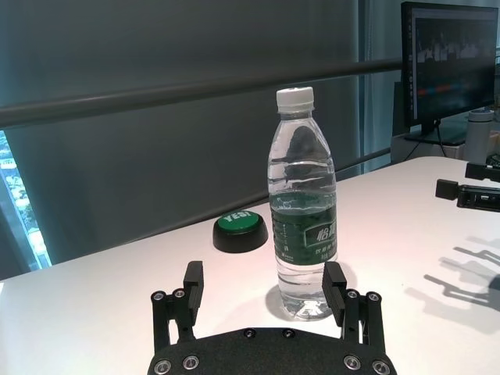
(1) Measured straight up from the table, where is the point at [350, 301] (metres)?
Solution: 0.137 m
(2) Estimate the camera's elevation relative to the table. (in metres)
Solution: 0.238 m
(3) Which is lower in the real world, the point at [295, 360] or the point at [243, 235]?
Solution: the point at [243, 235]
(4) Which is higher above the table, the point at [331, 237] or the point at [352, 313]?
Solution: the point at [352, 313]
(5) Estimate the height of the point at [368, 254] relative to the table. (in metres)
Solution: 0.000 m
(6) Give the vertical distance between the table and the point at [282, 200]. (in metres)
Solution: 0.130 m
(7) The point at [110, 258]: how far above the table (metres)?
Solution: 0.000 m
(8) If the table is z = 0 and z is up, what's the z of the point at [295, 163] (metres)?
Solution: 0.163 m
